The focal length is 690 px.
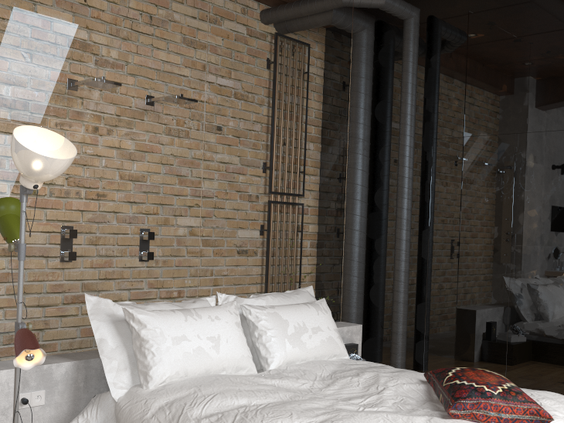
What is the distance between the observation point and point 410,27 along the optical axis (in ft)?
18.7

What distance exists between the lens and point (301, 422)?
2.78m

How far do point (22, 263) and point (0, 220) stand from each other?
24cm

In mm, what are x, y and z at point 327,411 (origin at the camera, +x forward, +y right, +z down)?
(2929, 199, 866)

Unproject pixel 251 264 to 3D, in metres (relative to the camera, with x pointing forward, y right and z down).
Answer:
(4.54, -0.20, 0.35)

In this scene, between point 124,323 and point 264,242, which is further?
point 264,242

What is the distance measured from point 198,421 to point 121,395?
0.55 m

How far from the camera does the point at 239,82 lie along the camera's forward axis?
14.6ft

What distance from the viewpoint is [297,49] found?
15.9 feet

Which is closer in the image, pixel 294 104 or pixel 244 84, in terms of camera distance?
pixel 244 84

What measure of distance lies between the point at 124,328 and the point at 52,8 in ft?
5.38

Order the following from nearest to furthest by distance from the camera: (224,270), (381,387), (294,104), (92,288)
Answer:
(381,387)
(92,288)
(224,270)
(294,104)

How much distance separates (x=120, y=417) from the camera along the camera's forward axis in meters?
3.14

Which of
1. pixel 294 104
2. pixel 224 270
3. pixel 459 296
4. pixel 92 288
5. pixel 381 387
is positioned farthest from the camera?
pixel 459 296

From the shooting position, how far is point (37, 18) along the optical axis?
3.49 metres

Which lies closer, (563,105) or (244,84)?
(244,84)

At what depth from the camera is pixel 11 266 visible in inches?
124

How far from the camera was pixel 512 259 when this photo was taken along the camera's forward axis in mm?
5212

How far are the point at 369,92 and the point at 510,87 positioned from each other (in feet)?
4.14

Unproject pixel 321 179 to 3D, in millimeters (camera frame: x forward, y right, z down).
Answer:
(5045, 294, -238)

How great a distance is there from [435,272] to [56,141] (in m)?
3.56

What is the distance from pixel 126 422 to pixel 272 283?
1782 millimetres

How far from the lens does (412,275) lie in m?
5.84
